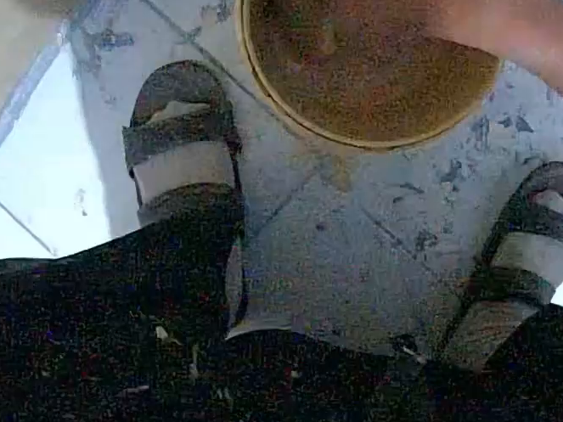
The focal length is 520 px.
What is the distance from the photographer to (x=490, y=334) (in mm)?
489

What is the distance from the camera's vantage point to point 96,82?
517 mm

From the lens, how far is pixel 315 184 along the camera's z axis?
1.779 ft

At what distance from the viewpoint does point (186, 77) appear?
1.650 ft

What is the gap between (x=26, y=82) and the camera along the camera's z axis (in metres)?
0.53

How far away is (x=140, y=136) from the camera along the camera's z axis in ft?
1.71

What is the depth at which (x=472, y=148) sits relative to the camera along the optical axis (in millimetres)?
520

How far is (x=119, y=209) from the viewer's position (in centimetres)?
55.2
